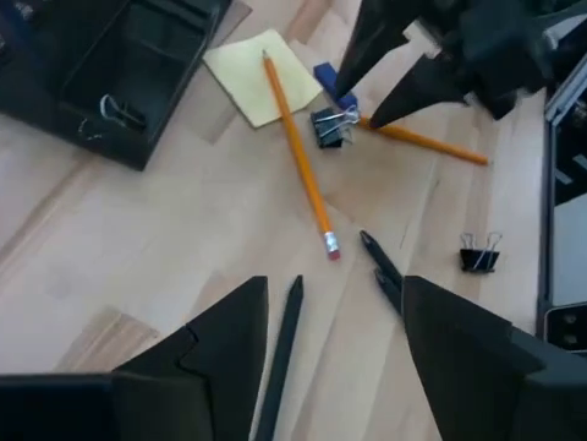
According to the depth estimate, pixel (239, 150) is 29.4 cm from the camera.
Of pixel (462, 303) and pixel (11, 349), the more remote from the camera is pixel (11, 349).
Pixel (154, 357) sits 6.3 cm from the camera.
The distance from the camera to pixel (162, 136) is 27.3 cm.
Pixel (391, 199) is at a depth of 33.9 cm.
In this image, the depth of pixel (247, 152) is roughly 29.6 cm.
